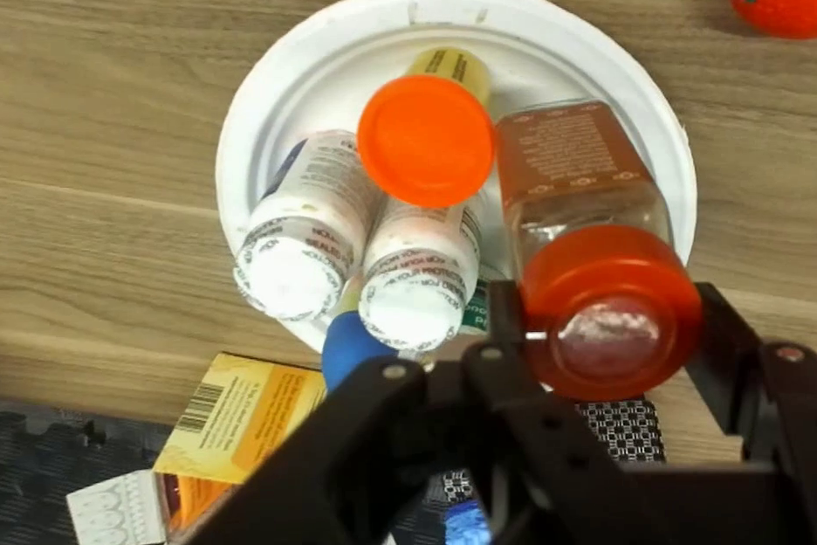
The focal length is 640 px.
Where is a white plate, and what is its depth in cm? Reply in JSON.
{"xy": [555, 61], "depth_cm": 25.5}
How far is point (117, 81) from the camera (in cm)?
28.7
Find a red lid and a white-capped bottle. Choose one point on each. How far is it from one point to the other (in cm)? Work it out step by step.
Red lid: pixel (609, 293), depth ~ 14.2 cm
White-capped bottle: pixel (298, 258), depth ~ 22.5 cm
Difference across the image ~ 9.3 cm
Depth difference = 22.5 - 14.2 = 8.3 cm
Total distance = sqrt(difference across the image**2 + depth difference**2) = sqrt(9.3**2 + 8.3**2) = 12.5 cm
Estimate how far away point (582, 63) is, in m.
0.250
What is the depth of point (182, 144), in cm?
30.1
